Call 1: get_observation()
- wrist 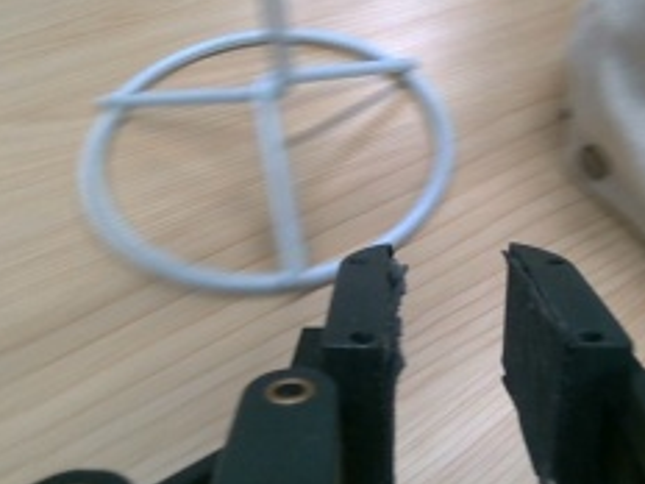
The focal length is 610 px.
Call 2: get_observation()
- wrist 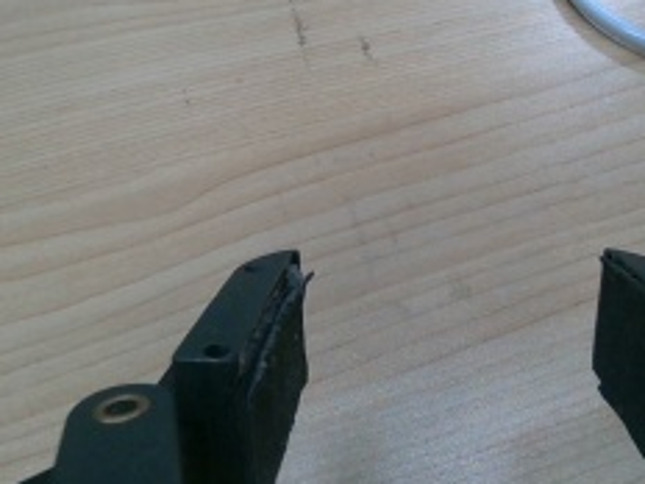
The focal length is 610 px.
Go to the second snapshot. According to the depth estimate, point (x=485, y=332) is fifteen centimetres from the camera.
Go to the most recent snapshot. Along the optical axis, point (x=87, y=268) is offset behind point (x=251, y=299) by nine centimetres.
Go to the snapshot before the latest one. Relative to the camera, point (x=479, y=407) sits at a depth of seventeen centimetres.
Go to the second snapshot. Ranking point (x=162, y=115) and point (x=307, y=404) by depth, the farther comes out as point (x=162, y=115).
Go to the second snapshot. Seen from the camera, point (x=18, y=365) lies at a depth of sixteen centimetres.
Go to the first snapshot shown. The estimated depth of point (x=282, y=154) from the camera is twenty-three centimetres.
